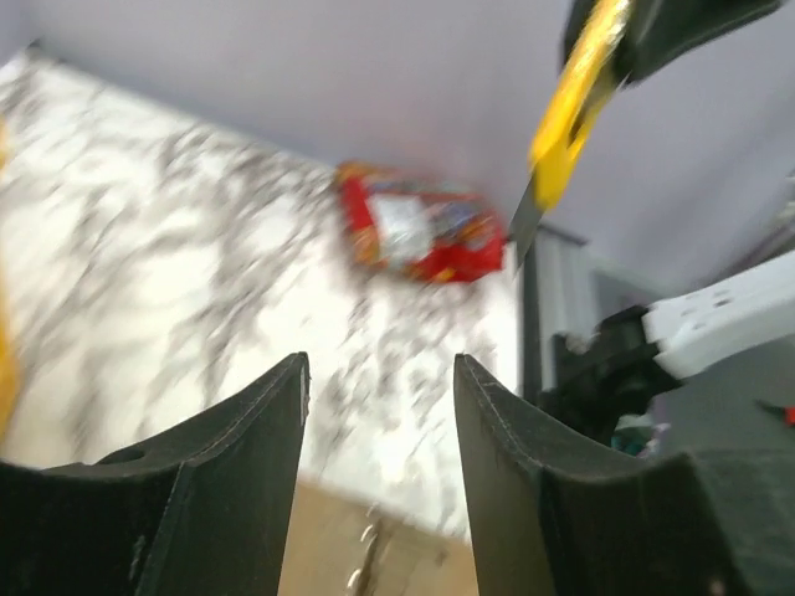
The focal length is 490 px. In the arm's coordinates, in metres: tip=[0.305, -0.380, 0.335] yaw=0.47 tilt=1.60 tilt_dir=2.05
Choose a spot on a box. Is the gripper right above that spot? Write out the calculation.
Box: pixel (349, 549)
Going straight down, the gripper lands at: (314, 497)
Error right in the image ≈ 0.018 m
Error up in the image ≈ -0.022 m
Image right, in the arm's axes = (cos(yaw), sin(yaw)) = (cos(0.47), sin(0.47)) = (0.892, 0.453)
Image up, in the arm's axes = (-sin(yaw), cos(yaw)) = (-0.453, 0.892)
Move = error right · image right + error up · image up = 0.018 · (0.892, 0.453) + (-0.022) · (-0.453, 0.892) = (0.026, -0.011) m
Goal = tip + move = (0.305, -0.380) + (0.026, -0.011) = (0.331, -0.391) m
Distance to move = √(0.026² + (-0.011)²) = 0.028 m
Lined up (within 0.02 m)? 0.028 ≥ 0.02, so no
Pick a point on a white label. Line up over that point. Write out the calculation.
White label: pixel (404, 226)
Going straight down, the gripper lands at: (314, 497)
Error right in the image ≈ 0.080 m
Error up in the image ≈ 0.354 m
Image right, in the arm's axes = (cos(yaw), sin(yaw)) = (cos(0.47), sin(0.47)) = (0.892, 0.453)
Image up, in the arm's axes = (-sin(yaw), cos(yaw)) = (-0.453, 0.892)
Move = error right · image right + error up · image up = 0.080 · (0.892, 0.453) + 0.354 · (-0.453, 0.892) = (-0.089, 0.352) m
Goal = tip + move = (0.305, -0.380) + (-0.089, 0.352) = (0.216, -0.028) m
Distance to move = √((-0.089)² + 0.352²) = 0.363 m
Already lined up (within 0.02 m)? 0.363 ≥ 0.02, so no
